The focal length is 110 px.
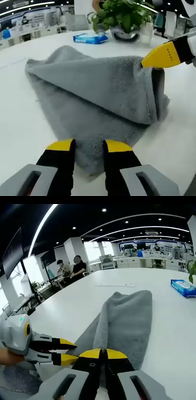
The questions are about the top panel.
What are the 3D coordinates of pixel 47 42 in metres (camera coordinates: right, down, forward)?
(-0.307, -0.347, 0.571)

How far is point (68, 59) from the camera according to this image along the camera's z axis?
0.28 metres

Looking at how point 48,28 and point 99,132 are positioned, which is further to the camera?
point 48,28

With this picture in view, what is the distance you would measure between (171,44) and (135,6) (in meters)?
0.53

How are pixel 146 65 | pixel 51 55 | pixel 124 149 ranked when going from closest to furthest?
pixel 124 149, pixel 146 65, pixel 51 55

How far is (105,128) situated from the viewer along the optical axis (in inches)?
5.41

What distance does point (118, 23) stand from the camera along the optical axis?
464 millimetres

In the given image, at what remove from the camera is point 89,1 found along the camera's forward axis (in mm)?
2350

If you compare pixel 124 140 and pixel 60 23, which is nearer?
pixel 124 140

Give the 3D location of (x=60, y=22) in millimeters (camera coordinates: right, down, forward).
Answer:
(-1086, -2267, 2599)

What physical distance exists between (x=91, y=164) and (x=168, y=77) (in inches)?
11.85

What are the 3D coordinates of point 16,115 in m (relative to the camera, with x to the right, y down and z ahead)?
(-0.135, 0.030, 0.146)

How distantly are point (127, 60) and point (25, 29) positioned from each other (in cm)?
328.9

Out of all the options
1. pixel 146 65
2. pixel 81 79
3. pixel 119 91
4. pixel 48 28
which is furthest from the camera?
pixel 48 28

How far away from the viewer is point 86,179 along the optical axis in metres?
0.09

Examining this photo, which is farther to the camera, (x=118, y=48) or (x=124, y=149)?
(x=118, y=48)

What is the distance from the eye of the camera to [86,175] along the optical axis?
0.09 metres

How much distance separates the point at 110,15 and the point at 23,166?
0.66m

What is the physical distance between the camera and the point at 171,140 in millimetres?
126

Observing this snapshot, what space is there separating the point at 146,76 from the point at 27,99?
20.0 centimetres

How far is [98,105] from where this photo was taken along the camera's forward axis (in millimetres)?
166

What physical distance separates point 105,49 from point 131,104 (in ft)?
1.18

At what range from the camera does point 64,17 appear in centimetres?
235.0
